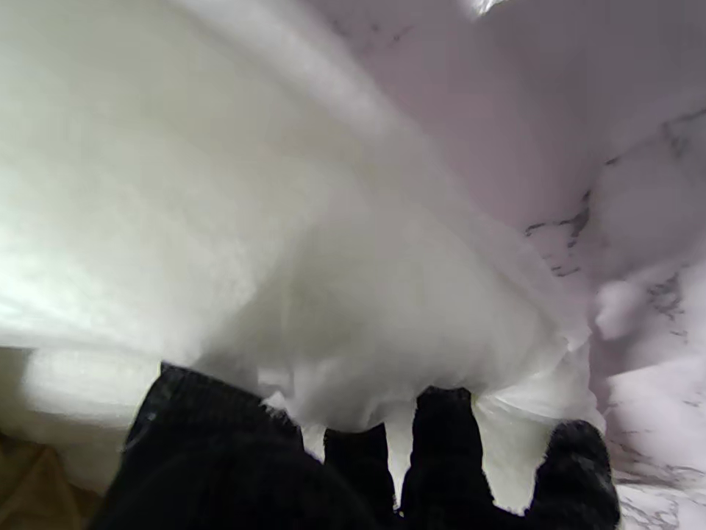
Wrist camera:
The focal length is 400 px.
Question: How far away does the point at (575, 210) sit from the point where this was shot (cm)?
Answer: The depth is 12.0 centimeters.

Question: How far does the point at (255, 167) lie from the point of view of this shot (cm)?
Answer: Its depth is about 9.1 centimeters.

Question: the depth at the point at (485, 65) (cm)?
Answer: Roughly 10.6 centimeters from the viewpoint.

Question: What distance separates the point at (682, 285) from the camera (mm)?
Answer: 122 millimeters, roughly.

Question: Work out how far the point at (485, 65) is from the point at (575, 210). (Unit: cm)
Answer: My estimate is 5.1 centimeters.

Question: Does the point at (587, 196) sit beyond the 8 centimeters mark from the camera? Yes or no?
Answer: Yes.

